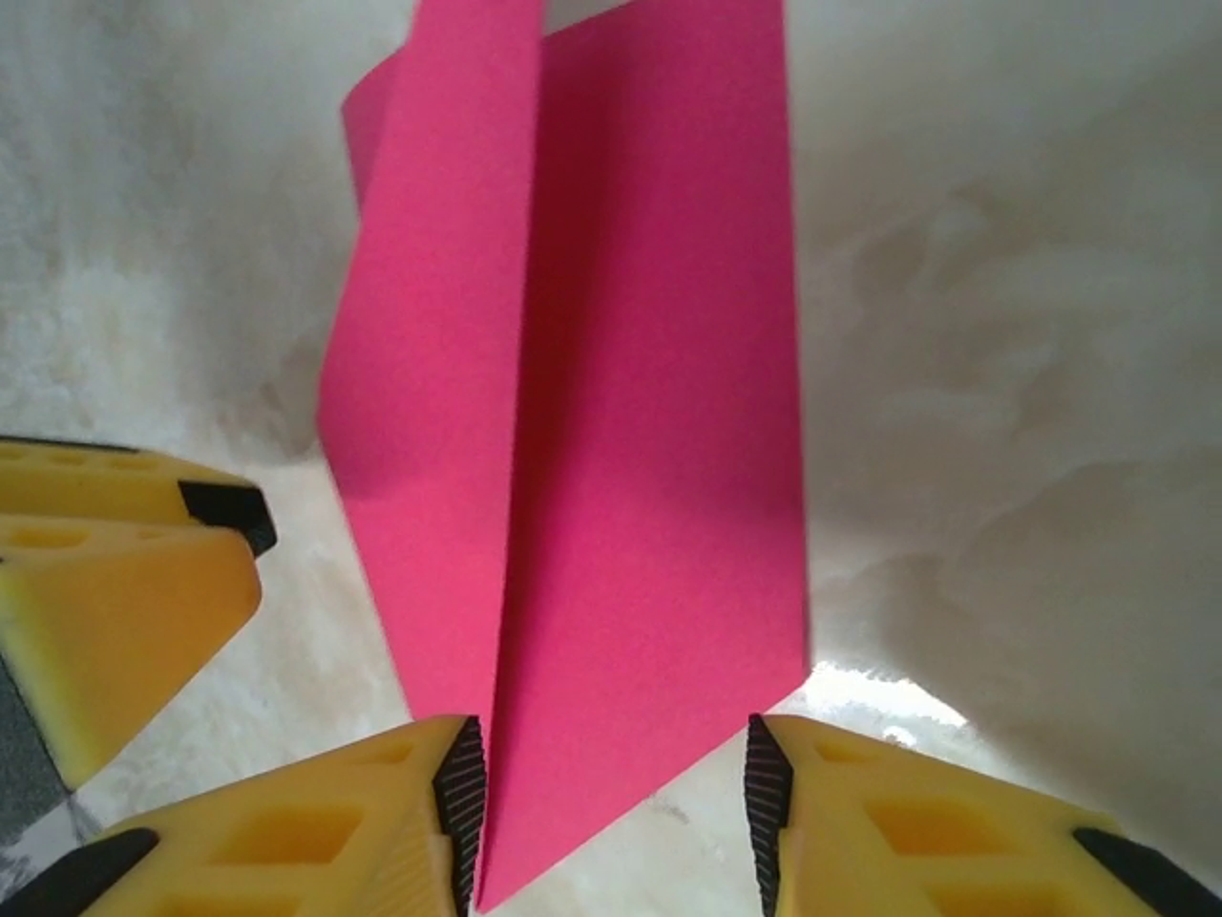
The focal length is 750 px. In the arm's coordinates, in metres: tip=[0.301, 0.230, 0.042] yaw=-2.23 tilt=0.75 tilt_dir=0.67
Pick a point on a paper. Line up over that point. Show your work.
Paper: pixel (631, 421)
Spot straight below the gripper: (749, 655)
Gap right in the picture ≈ -0.024 m
Gap up in the picture ≈ 0.032 m
Picture right, in the arm's axes = (cos(yaw), sin(yaw)) = (cos(-2.23), sin(-2.23)) = (-0.612, -0.790)
Picture up, in the arm's axes = (-sin(yaw), cos(yaw)) = (0.790, -0.612)
Move = gap right × picture right + gap up × picture up = -0.024 × (-0.612, -0.790) + 0.032 × (0.790, -0.612) = (0.040, -0.001) m
New position = tip + move = (0.301, 0.230) + (0.040, -0.001) = (0.341, 0.229) m
Distance to move = √(0.040² + (-0.001)²) = 0.040 m
Lined up to begin with (within 0.02 m)? 0.040 ≥ 0.02, so no
